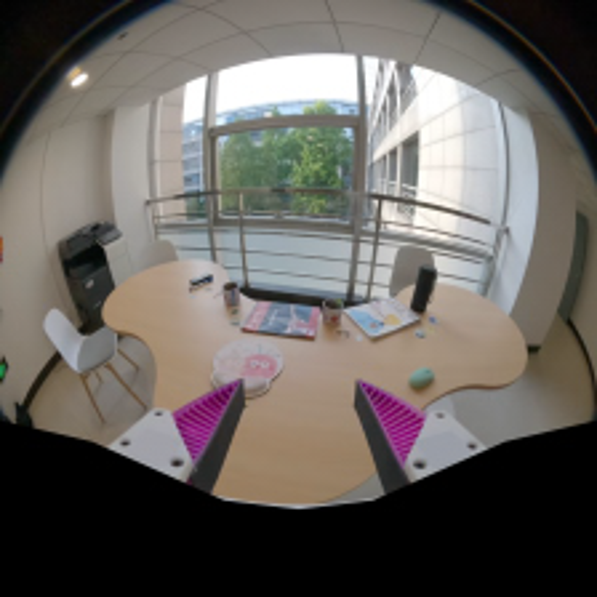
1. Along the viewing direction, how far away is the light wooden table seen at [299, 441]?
The camera is 19.3 in from the light wooden table seen at [299, 441].
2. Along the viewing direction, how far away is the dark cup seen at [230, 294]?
The camera is 38.2 in from the dark cup seen at [230, 294].
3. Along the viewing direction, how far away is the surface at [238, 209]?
The camera is 85.7 in from the surface at [238, 209].
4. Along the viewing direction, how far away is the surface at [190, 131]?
The camera is 79.7 in from the surface at [190, 131].
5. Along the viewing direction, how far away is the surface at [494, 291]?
The camera is 69.1 in from the surface at [494, 291].
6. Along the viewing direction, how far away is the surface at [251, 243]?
The camera is 92.3 in from the surface at [251, 243].
